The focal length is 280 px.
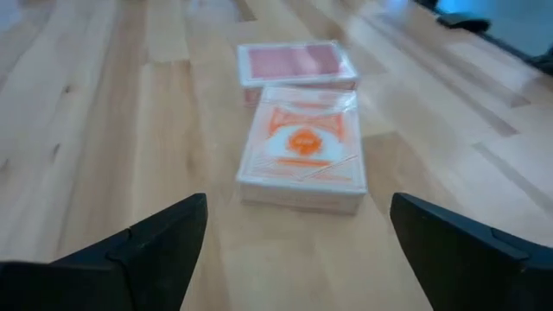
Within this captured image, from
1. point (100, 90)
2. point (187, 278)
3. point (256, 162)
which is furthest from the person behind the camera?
point (100, 90)

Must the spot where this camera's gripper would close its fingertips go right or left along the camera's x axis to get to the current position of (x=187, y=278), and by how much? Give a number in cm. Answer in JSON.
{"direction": "left", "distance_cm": 3.9}

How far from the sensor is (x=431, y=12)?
36.7cm

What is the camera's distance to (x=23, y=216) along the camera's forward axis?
0.148m

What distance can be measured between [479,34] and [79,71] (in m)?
0.422

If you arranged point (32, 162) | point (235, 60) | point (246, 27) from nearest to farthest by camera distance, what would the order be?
point (32, 162)
point (235, 60)
point (246, 27)

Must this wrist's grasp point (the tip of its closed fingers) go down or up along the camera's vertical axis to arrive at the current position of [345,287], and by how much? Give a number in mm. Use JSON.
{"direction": "down", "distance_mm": 39}

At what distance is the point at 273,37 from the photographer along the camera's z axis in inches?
12.06

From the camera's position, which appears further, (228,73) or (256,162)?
(228,73)

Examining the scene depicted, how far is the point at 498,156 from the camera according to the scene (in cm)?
18.5

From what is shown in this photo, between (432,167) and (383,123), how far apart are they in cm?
4.8

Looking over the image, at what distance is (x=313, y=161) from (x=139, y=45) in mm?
243

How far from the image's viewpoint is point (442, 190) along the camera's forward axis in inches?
6.48

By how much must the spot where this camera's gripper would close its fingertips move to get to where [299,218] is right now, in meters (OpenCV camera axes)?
(0.001, 0.013, 0.041)

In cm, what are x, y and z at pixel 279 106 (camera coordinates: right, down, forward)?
(0.1, -3.5, 19.0)

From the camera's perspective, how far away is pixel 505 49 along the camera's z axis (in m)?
0.294

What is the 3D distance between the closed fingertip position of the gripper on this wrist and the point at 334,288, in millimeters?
46

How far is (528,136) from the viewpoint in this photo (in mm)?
199

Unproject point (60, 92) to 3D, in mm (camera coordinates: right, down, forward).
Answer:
(-178, -53, 227)

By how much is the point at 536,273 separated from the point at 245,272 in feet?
0.343

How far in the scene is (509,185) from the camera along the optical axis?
0.551ft

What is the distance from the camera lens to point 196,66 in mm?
259

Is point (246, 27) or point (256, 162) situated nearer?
point (256, 162)

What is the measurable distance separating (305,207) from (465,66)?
0.766 feet

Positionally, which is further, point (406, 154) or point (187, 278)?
point (406, 154)

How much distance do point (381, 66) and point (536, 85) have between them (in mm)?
134

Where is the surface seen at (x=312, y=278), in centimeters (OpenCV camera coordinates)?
(1.6, 5.5, 12.8)
